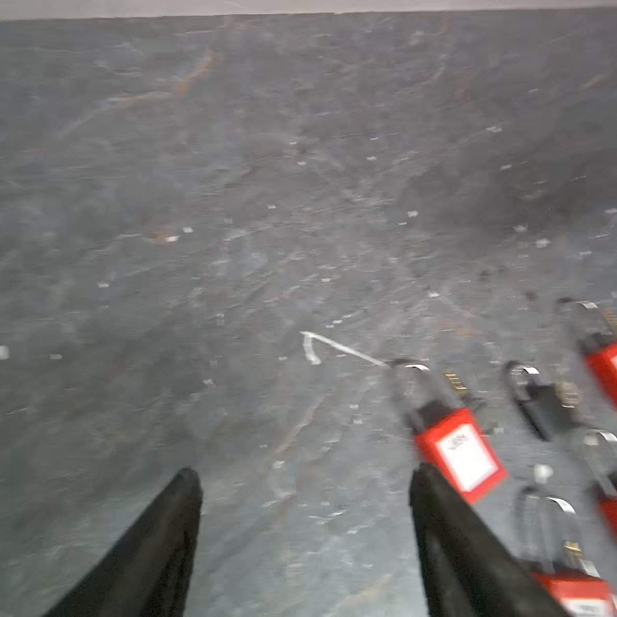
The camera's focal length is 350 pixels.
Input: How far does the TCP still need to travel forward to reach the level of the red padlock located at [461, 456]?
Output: 9.4 cm
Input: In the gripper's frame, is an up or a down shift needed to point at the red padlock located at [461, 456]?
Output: down
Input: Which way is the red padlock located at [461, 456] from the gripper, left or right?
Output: right
